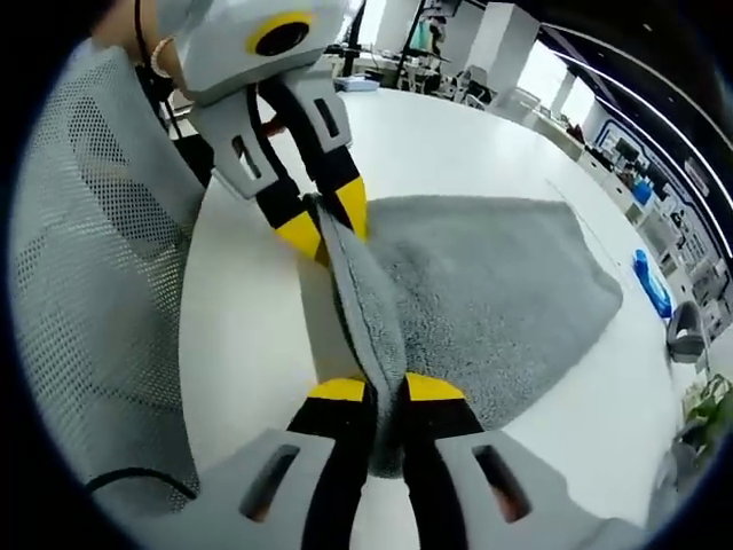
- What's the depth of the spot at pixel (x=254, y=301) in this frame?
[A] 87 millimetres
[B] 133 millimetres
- B
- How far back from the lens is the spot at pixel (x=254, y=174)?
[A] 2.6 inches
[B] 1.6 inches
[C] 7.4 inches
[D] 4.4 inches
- D
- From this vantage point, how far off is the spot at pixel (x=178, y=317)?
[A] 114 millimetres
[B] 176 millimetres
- A
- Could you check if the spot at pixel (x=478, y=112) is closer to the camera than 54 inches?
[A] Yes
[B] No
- A
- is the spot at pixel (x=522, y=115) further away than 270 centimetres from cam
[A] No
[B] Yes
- A
